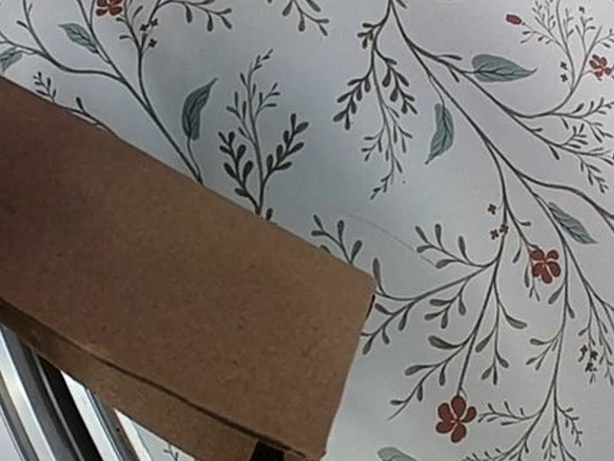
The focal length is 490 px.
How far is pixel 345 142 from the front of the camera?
0.649 feet

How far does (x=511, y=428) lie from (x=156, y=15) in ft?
0.799

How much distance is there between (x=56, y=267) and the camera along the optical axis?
0.080 m

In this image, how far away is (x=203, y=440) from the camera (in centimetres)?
11.0

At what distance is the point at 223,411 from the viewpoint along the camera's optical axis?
75 mm

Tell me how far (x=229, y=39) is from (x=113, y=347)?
0.166 meters

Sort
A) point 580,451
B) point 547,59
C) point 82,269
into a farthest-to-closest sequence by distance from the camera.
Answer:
point 547,59 → point 580,451 → point 82,269

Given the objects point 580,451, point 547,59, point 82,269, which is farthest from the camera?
point 547,59

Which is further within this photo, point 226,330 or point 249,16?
point 249,16

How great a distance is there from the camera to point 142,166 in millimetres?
102

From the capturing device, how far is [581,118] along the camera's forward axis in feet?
0.651

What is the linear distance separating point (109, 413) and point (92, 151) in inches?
5.65

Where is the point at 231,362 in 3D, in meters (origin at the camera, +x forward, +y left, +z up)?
(0.081, 0.013, -0.023)

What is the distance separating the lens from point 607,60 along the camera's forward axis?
0.202 m

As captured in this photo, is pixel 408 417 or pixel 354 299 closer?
pixel 354 299

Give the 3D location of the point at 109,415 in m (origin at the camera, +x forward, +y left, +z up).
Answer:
(0.194, 0.086, -0.084)

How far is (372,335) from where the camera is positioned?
188 mm

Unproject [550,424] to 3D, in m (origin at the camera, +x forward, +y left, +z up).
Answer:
(0.183, -0.106, -0.084)

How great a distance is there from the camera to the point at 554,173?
195 mm

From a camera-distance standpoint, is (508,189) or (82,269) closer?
(82,269)

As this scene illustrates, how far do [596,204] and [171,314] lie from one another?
0.192 m

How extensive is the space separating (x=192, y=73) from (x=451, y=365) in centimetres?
16.5

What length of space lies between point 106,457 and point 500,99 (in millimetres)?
237
